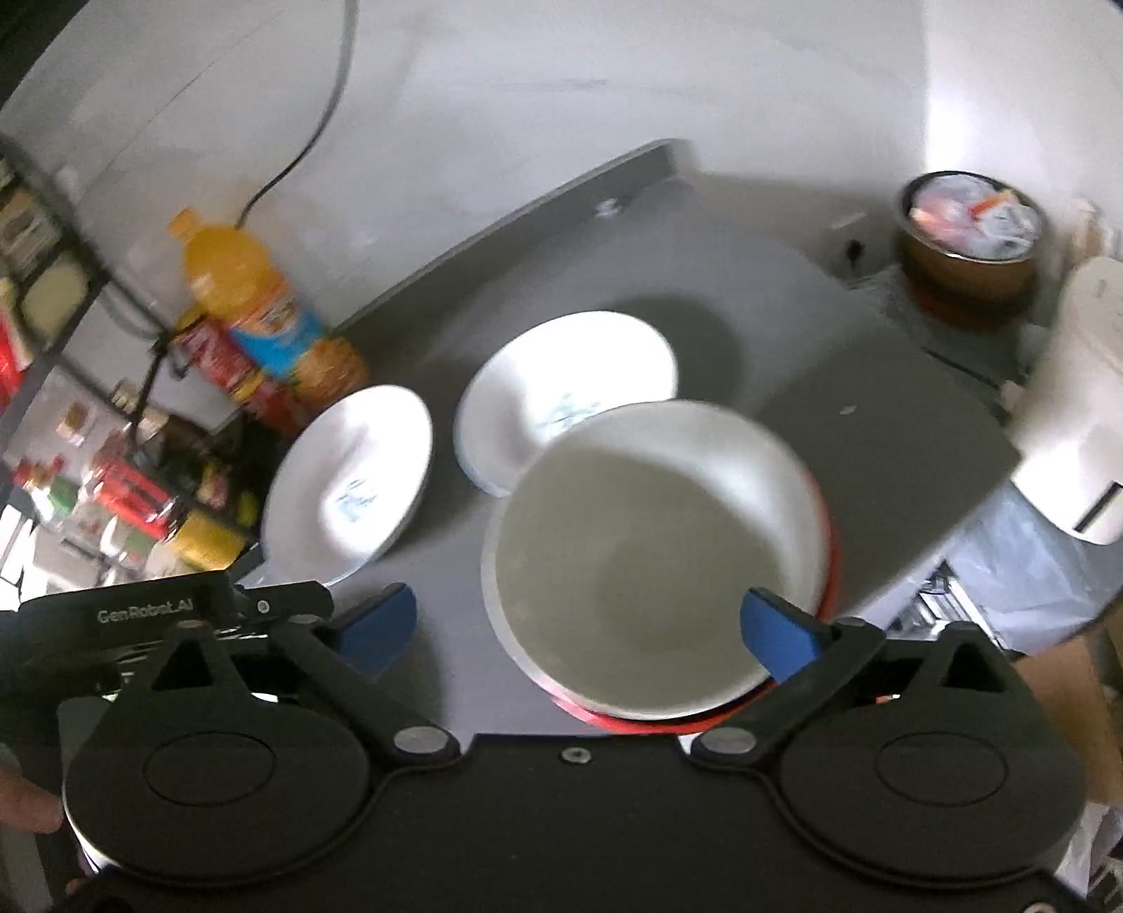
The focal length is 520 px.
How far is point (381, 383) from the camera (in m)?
0.538
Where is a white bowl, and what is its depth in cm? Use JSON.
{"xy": [579, 366], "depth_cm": 43.0}
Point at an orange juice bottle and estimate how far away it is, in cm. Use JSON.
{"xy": [236, 280], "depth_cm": 37.7}
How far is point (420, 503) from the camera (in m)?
0.430
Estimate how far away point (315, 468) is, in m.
0.479
